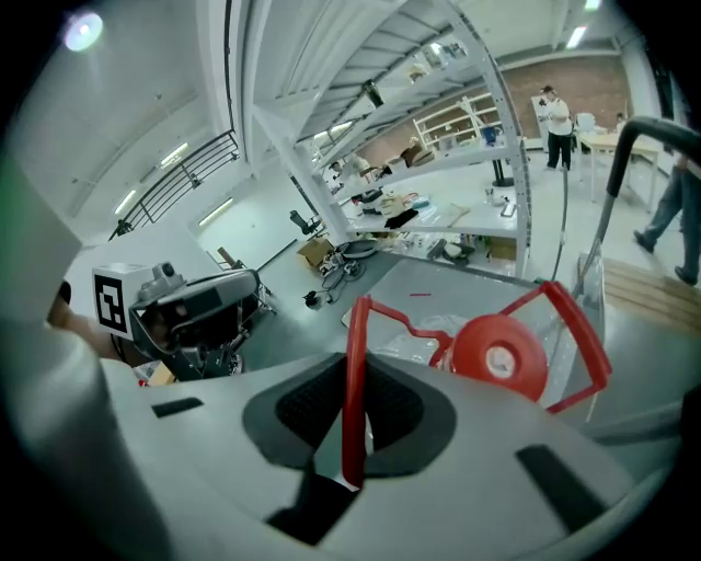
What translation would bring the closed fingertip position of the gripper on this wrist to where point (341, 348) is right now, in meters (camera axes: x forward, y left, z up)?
(1.011, 0.075, -0.466)

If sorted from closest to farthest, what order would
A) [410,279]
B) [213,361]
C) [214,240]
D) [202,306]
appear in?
[202,306], [410,279], [213,361], [214,240]

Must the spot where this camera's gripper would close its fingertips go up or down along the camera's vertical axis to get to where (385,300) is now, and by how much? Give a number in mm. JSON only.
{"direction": "down", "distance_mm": 97}

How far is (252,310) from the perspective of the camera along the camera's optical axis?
2028 mm

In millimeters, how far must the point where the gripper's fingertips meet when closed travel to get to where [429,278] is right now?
925

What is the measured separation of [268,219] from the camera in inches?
201.78

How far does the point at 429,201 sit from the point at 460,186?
83.78 inches

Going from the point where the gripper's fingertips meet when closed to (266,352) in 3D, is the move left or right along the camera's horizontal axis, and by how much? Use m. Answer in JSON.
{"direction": "left", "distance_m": 0.883}

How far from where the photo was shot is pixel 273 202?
197.53 inches

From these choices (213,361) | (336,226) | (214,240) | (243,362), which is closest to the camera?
(213,361)

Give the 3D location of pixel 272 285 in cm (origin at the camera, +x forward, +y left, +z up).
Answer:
(315.4, 162.7, -19.4)

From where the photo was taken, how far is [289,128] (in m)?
1.552

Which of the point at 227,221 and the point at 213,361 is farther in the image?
the point at 227,221

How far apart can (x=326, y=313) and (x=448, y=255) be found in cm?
121.6

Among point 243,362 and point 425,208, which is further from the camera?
point 243,362

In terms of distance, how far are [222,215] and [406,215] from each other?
5.697 meters

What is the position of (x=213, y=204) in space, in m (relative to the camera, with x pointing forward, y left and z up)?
(4.067, 4.393, 2.249)

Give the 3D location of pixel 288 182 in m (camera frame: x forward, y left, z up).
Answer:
(5.037, 2.194, 3.196)

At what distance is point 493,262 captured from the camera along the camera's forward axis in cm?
105.6

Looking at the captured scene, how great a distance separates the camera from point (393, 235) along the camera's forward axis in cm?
211.8

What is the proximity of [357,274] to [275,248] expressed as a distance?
479.1cm

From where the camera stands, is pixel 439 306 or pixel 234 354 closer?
pixel 439 306

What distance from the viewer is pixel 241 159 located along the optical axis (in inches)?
122.98

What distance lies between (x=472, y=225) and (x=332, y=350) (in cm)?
125.5

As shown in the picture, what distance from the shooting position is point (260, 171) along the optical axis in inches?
171.12

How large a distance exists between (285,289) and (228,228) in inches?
156.52

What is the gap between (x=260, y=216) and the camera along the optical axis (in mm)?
4954
